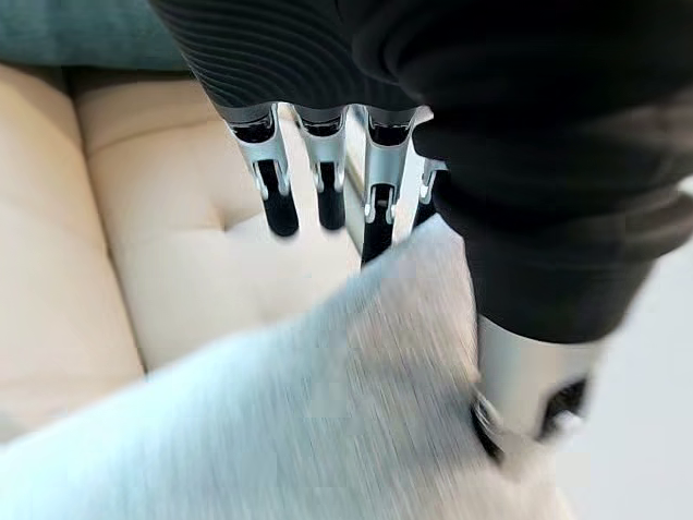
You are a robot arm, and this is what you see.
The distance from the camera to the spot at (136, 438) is 0.094 m.
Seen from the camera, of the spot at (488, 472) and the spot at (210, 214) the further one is the spot at (210, 214).
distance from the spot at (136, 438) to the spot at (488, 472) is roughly 0.094 m
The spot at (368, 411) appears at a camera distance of 0.089 m.
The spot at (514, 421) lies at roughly 0.071 m from the camera.
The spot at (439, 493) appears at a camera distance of 0.077 m.
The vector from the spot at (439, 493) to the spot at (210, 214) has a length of 0.529 m.
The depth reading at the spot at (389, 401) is 0.089 m.
